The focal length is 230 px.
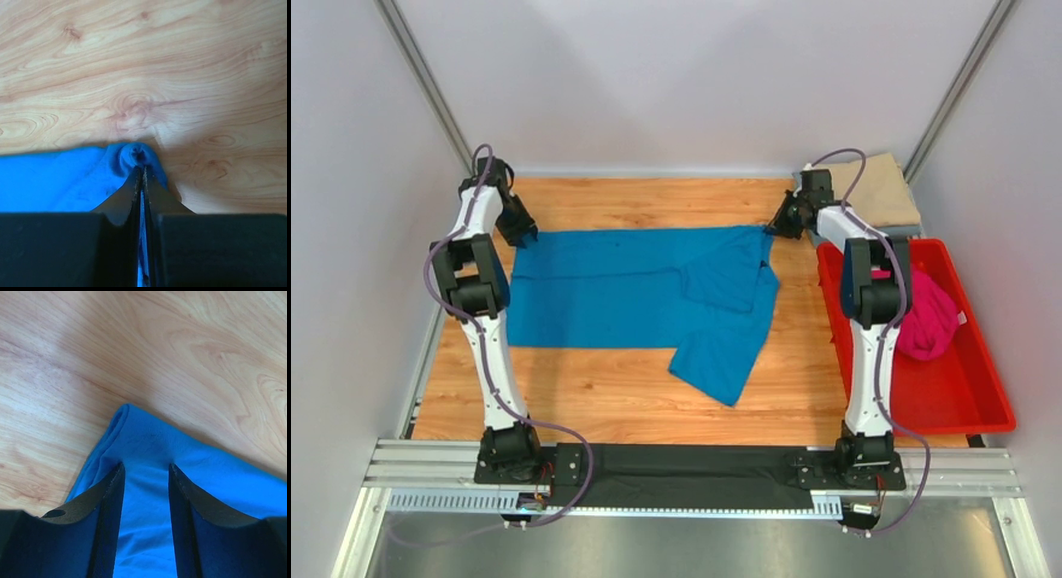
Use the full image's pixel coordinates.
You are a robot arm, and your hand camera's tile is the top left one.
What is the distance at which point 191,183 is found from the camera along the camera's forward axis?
0.14 metres

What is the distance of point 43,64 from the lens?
0.18 metres

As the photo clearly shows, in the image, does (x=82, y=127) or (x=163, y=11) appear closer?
(x=163, y=11)

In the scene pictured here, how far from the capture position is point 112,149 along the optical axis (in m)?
0.16

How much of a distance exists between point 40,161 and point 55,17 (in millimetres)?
124

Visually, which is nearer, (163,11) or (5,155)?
(163,11)

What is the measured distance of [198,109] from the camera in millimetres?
125

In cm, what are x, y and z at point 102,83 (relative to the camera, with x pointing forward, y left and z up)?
(15.4, 2.7, 4.0)

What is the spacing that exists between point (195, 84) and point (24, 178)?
0.673ft

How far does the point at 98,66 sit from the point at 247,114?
97 mm

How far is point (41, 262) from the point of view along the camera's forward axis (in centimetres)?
3.0

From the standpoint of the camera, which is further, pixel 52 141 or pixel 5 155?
pixel 5 155

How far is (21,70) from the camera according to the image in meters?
0.20

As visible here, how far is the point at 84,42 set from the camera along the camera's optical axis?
0.15 m

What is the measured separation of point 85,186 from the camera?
0.19 meters

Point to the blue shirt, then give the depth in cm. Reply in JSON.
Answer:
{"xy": [45, 179], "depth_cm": 22.0}

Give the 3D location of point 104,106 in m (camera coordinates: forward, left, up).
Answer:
(0.159, 0.027, 0.026)

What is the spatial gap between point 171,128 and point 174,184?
0.120ft
